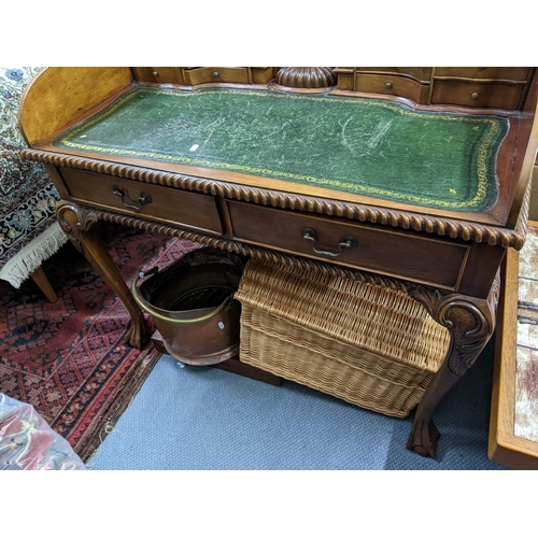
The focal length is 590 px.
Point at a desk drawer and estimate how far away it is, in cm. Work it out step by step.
Pixel: (368, 249)
Endpoints: (230, 216), (463, 266)
Size in pixels = sqrt((463 - 230)^2 + (266 - 216)^2) = 238 px
True size ≈ 49.7 cm
Distance from the camera = focal length * true size / size in pixels = 590 * 49.7 / 238 = 123.2 cm
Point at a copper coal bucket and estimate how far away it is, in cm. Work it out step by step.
Pixel: (195, 305)
Endpoints: (184, 255), (209, 364)
Size in pixels = sqrt((209 - 184)^2 + (364 - 255)^2) = 112 px
True size ≈ 34.9 cm
Distance from the camera = focal length * true size / size in pixels = 590 * 34.9 / 112 = 183.8 cm
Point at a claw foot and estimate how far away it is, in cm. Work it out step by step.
Pixel: (424, 440)
Endpoints: (419, 454), (432, 422)
Size in pixels = sqrt((432 - 419)^2 + (454 - 422)^2) = 35 px
True size ≈ 9.4 cm
Distance from the camera = focal length * true size / size in pixels = 590 * 9.4 / 35 = 158.5 cm
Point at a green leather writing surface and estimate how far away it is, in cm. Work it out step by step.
Pixel: (308, 142)
Endpoints: (53, 142), (492, 161)
Size in pixels = sqrt((492 - 53)^2 + (161 - 142)^2) = 439 px
True size ≈ 101.7 cm
Distance from the camera = focal length * true size / size in pixels = 590 * 101.7 / 439 = 136.7 cm
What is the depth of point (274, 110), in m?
1.499
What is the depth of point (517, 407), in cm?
128.6
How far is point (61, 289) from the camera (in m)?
2.221
